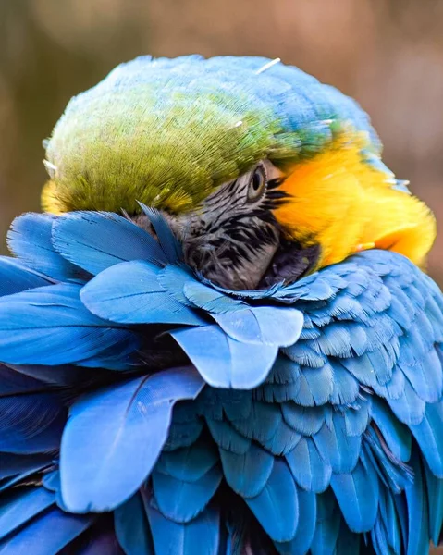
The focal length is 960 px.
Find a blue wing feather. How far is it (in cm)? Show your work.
Pixel: (119, 438)
Edge pixels: (64, 501), (180, 368)
Apparent span = √((180 − 64)² + (501 − 368)²) = 176 px
True span ≈ 5.0 cm
Distance from the camera = focal length × true span ÷ apparent span = 960 × 5.0 ÷ 176 = 27.3 cm
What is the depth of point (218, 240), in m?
0.365
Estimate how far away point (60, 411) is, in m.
0.297
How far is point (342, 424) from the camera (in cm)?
31.1
